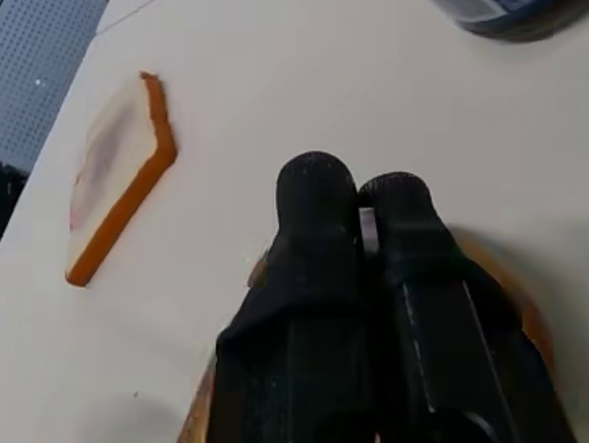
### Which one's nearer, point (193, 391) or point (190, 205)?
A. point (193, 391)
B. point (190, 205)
A

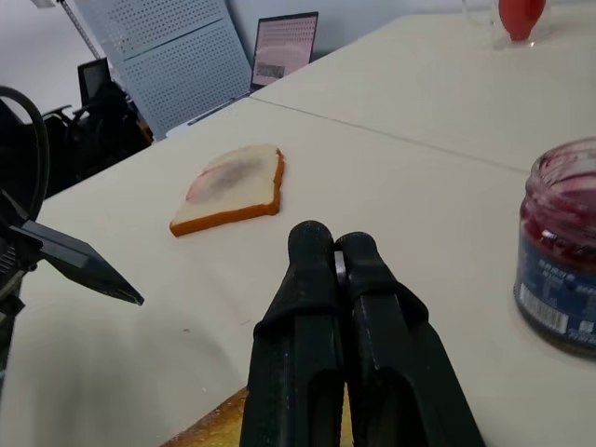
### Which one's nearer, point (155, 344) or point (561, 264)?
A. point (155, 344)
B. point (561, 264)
B

